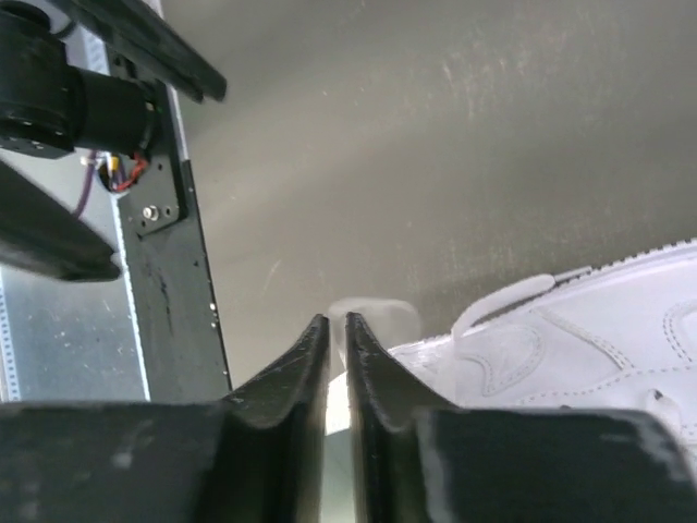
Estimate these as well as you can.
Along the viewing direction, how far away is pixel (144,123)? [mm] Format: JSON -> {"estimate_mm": 360}
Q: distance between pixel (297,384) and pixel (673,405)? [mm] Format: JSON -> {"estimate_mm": 110}
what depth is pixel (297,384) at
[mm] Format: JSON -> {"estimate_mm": 92}
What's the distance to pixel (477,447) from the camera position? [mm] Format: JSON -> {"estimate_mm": 40}
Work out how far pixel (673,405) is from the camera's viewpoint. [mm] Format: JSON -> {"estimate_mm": 122}
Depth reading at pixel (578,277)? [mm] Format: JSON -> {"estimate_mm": 198}
